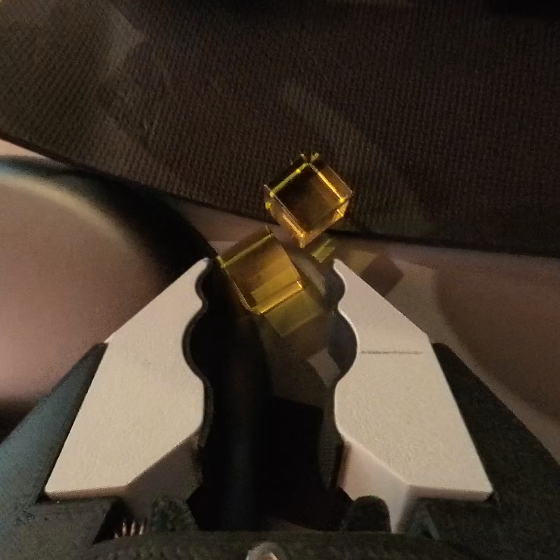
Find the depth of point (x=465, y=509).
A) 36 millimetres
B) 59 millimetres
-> B) 59 millimetres
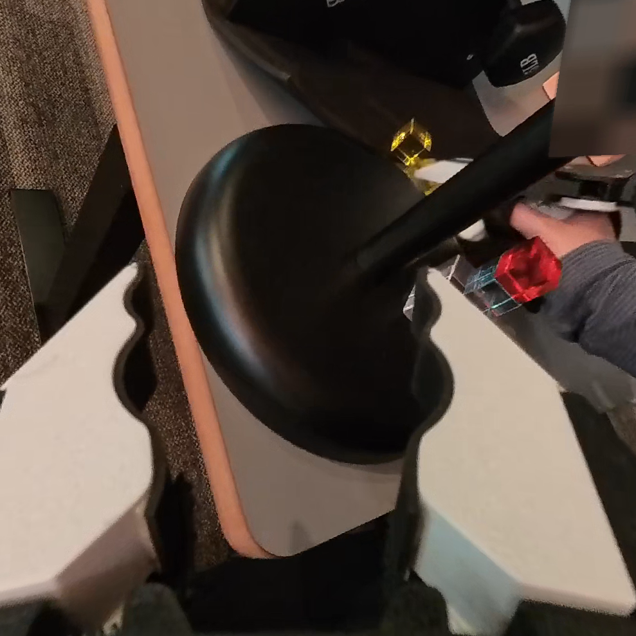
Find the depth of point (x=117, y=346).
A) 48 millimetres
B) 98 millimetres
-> B) 98 millimetres
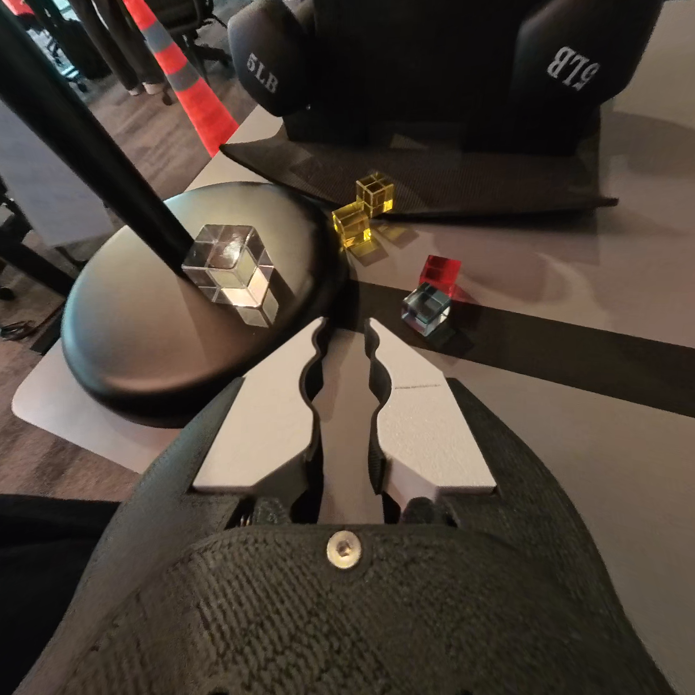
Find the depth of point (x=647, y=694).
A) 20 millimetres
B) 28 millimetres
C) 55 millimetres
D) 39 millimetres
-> D) 39 millimetres
